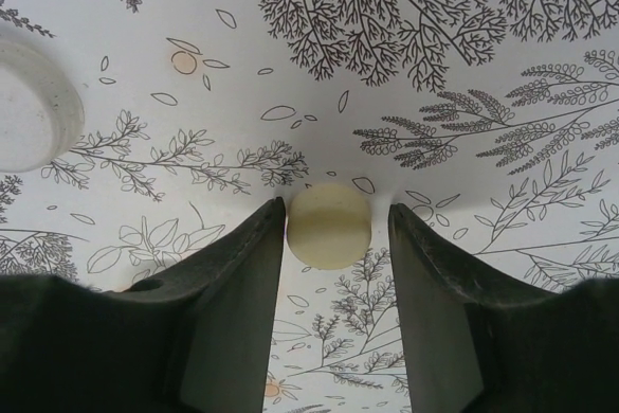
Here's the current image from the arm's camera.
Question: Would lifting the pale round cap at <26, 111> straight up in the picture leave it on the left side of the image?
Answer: yes

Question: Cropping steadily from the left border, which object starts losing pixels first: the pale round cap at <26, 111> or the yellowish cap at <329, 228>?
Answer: the pale round cap

